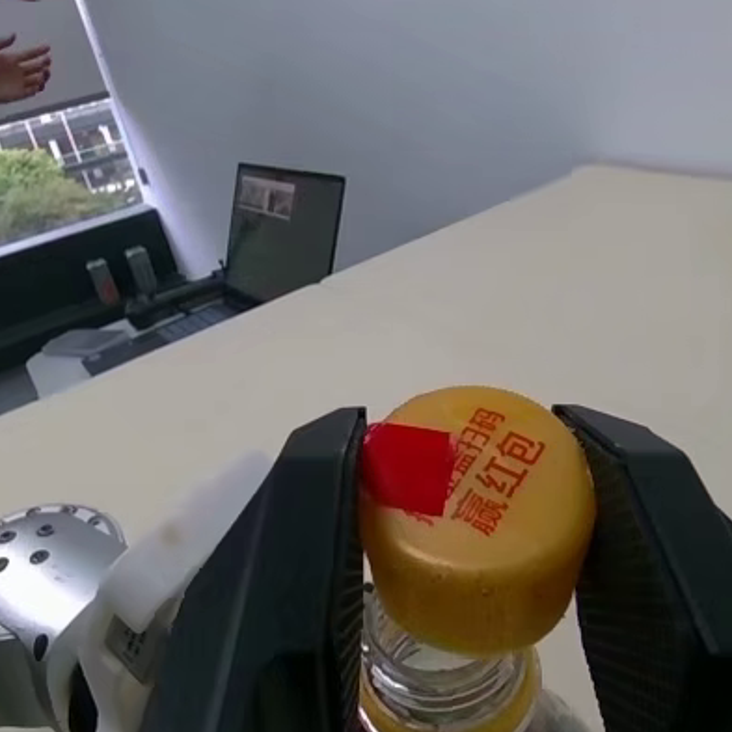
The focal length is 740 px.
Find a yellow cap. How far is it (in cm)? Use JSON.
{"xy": [477, 582], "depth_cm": 7.4}
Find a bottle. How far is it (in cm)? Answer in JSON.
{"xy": [464, 731], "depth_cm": 9.1}
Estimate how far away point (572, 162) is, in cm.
85.6
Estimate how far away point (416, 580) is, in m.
0.08
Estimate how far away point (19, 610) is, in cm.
21.4
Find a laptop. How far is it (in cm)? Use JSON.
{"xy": [287, 211], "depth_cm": 92.4}
